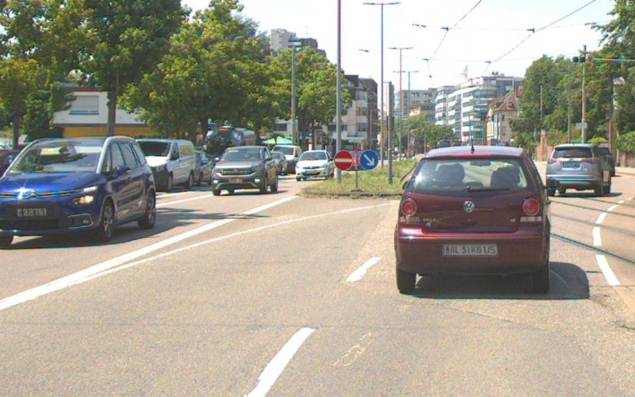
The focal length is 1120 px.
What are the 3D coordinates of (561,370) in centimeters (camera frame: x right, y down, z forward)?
(165, 112, 756)

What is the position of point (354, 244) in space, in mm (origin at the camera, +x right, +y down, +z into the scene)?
(584, 676, 17584)

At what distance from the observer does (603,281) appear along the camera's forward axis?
40.3 ft

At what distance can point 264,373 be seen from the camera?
25.1ft

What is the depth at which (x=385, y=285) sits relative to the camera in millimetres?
12321

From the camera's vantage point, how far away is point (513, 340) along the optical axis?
8.71 m

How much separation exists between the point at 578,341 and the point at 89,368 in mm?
3650

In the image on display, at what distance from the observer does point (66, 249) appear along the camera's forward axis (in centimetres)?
1747

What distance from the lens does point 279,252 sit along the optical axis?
1641 cm

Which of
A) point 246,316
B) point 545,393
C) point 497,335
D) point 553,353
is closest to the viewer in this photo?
point 545,393

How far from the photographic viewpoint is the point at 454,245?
1072 cm

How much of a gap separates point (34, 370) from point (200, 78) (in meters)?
46.5

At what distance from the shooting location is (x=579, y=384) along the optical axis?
23.5ft

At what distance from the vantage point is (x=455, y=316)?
33.1 feet

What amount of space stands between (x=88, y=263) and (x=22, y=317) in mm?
4475

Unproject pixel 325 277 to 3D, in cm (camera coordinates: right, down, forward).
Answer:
(10, 87, 1309)

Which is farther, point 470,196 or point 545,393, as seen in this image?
point 470,196

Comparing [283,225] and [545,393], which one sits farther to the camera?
[283,225]

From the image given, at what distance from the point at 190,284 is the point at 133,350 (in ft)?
13.4

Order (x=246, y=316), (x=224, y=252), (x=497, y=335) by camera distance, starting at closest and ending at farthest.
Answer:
(x=497, y=335), (x=246, y=316), (x=224, y=252)

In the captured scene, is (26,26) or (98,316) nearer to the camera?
(98,316)

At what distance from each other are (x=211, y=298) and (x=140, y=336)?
7.38ft

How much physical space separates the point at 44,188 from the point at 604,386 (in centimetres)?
1285
